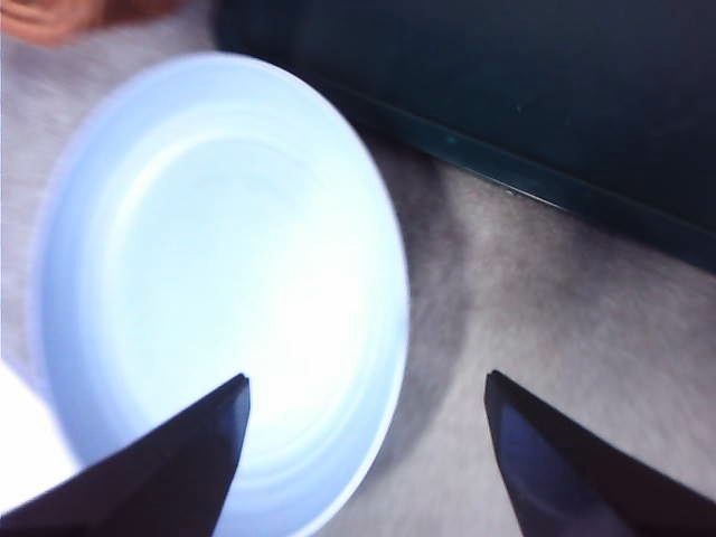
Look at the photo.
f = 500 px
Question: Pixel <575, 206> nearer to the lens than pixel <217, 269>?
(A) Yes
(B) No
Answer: (A)

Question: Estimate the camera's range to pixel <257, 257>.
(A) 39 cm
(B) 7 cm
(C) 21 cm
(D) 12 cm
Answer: (C)

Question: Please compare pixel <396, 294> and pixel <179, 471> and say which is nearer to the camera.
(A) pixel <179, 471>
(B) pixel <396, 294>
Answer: (A)

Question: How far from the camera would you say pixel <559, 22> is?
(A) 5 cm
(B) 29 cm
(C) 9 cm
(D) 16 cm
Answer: (D)

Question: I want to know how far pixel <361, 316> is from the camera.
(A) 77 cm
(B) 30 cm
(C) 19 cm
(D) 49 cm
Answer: (C)

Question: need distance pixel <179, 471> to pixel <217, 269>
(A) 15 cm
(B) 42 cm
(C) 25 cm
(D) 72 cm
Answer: (A)

